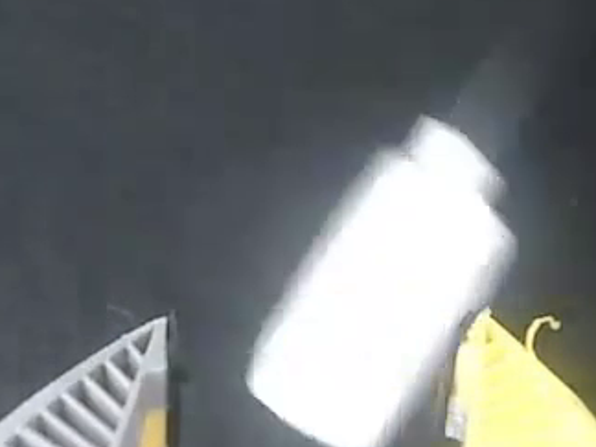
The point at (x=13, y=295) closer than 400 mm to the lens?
Yes

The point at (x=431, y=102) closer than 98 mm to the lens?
No

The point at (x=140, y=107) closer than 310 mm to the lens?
Yes

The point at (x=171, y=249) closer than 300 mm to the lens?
Yes

